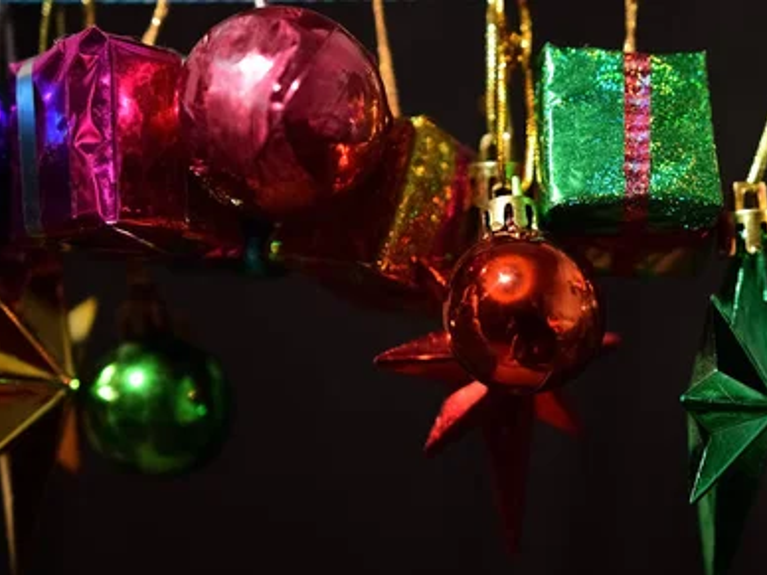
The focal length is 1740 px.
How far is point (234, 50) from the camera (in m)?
0.262
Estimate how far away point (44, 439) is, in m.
0.309
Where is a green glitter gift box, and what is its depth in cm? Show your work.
Pixel: (627, 159)
Opposite edges: (601, 50), (657, 273)
Span in the image = sqrt((657 - 601)^2 + (273 - 50)^2) = 230 px
Actual span ≈ 3.6 cm
Distance = focal length * actual span / span in the image = 1740 * 3.6 / 230 = 27.2 cm
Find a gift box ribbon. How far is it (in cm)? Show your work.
Pixel: (28, 149)
Opposite edges: (24, 62), (32, 236)
Span in the image = sqrt((32 - 24)^2 + (236 - 62)^2) = 174 px
Actual span ≈ 2.8 cm
Distance = focal length * actual span / span in the image = 1740 * 2.8 / 174 = 28.0 cm
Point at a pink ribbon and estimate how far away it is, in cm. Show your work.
Pixel: (637, 137)
Opposite edges: (637, 54), (637, 224)
Span in the image = 224 - 54 = 170 px
Actual span ≈ 2.6 cm
Distance = focal length * actual span / span in the image = 1740 * 2.6 / 170 = 26.6 cm
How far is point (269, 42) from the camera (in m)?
0.262
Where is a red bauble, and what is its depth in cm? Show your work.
Pixel: (522, 315)
Opposite edges: (463, 257), (578, 370)
Span in the image = sqrt((578 - 463)^2 + (370 - 257)^2) = 161 px
Actual span ≈ 2.4 cm
Distance = focal length * actual span / span in the image = 1740 * 2.4 / 161 = 25.9 cm
